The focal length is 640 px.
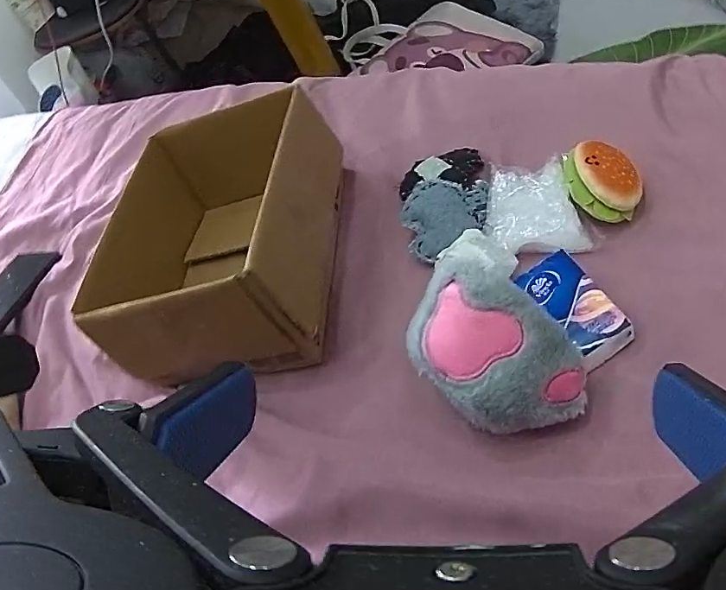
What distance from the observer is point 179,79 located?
53.97 inches

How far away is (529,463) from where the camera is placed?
0.317m

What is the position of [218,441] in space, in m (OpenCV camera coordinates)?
(-0.028, 0.028, 0.120)

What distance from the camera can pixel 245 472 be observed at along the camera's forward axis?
0.386 m

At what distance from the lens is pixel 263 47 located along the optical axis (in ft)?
4.411

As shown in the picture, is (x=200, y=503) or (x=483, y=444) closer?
(x=200, y=503)

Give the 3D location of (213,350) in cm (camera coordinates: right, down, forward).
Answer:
(-9.7, 3.7, 40.8)

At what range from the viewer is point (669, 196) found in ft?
1.231

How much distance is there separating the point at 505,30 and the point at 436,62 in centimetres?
15.9

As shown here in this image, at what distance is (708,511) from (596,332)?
11.21 inches

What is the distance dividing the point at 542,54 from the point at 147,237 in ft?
3.088

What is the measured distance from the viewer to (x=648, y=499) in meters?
0.278

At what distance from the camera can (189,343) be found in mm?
404

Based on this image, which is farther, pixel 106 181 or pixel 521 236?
pixel 106 181

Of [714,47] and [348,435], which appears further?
[714,47]

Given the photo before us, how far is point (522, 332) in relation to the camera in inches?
11.60

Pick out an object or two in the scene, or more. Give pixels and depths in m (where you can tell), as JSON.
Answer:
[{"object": "tissue pack", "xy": [573, 307]}, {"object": "floppy paw plush", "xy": [497, 350], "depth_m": 0.295}]

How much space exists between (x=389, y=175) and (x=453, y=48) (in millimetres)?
772
